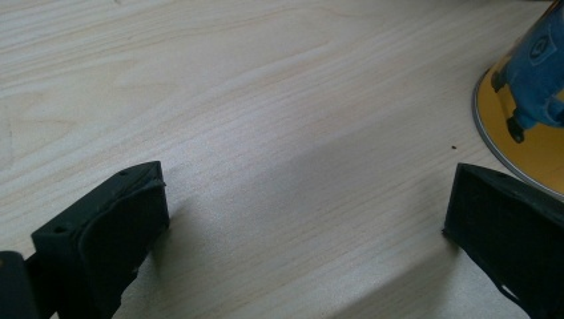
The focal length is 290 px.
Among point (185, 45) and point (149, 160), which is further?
point (185, 45)

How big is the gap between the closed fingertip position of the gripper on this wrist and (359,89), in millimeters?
44

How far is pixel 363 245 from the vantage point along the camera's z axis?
0.305ft

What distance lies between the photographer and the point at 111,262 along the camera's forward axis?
6.2cm

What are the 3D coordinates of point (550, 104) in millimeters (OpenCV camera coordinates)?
(80, -17, 86)

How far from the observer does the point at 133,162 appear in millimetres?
105

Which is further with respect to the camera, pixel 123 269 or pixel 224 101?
pixel 224 101

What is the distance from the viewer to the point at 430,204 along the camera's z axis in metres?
0.099

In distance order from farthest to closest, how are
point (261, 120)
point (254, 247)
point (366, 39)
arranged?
point (366, 39)
point (261, 120)
point (254, 247)

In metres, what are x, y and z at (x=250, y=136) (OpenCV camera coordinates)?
(-0.012, -0.009, 0.111)

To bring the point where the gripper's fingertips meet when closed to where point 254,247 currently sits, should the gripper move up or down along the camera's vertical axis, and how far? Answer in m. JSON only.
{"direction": "down", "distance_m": 0.021}

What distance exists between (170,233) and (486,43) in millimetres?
159

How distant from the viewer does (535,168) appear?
0.320 ft

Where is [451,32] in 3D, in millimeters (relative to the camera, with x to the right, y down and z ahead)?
(81, -61, 137)

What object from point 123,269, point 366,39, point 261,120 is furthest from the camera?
point 366,39

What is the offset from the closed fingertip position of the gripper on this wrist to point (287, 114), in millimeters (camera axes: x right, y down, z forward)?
(-7, -25, 2)

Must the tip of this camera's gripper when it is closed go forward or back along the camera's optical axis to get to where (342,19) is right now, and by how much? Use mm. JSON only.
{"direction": "forward", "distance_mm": 27}

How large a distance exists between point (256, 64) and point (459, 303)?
0.376 ft

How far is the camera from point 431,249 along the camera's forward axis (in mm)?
93

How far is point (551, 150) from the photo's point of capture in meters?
0.092

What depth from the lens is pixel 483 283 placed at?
0.088m

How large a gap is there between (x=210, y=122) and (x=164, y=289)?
60mm

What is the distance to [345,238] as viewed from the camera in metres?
0.094

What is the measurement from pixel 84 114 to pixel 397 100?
0.415 feet

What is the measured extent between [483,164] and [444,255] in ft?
0.130

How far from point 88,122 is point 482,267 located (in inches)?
5.49

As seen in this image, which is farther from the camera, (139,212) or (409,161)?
(409,161)
